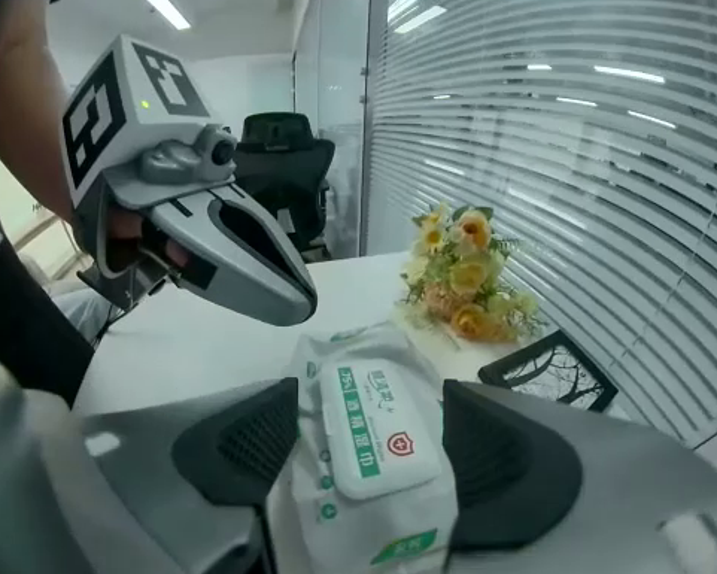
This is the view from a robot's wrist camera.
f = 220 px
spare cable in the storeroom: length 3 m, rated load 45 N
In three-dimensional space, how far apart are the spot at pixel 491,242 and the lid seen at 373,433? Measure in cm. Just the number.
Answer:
23.8
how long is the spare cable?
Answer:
3 m
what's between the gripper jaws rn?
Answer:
A white and green pack of wipes is between the jaws.
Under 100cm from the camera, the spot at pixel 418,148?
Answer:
yes
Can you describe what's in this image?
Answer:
A gripper's jaws are around a white and green pack on a white table, with a second marker-covered gripper, a bunch of yellow and orange flowers, a black-framed tree picture, an office chair and window blinds around it.
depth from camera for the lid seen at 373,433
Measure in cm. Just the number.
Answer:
14.1
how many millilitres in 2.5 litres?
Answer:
2.5 litres is 2500 millilitres.
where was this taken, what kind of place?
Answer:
An office with a white table
